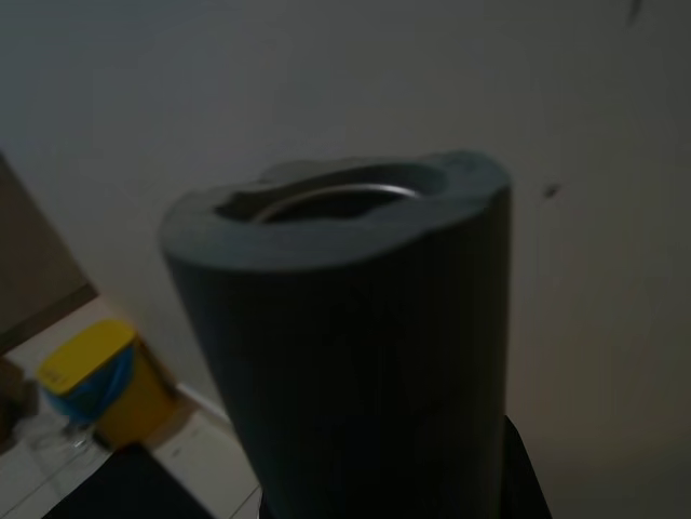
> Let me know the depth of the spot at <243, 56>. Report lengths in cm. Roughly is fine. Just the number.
34
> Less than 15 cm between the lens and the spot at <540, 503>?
Yep.
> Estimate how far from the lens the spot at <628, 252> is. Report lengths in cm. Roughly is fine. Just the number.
23
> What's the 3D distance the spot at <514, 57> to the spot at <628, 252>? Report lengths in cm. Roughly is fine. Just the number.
12
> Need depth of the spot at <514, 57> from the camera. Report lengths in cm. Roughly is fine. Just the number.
22
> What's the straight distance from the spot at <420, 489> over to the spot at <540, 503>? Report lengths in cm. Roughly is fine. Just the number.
2
